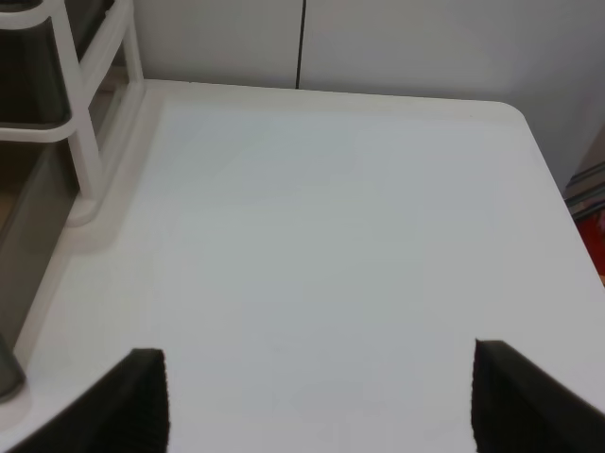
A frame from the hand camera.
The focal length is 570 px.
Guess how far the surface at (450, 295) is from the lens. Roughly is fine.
18 inches
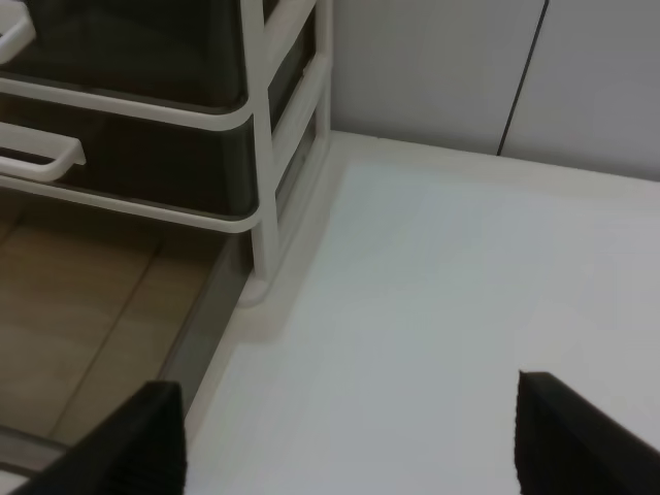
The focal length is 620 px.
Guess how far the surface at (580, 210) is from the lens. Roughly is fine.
23 inches
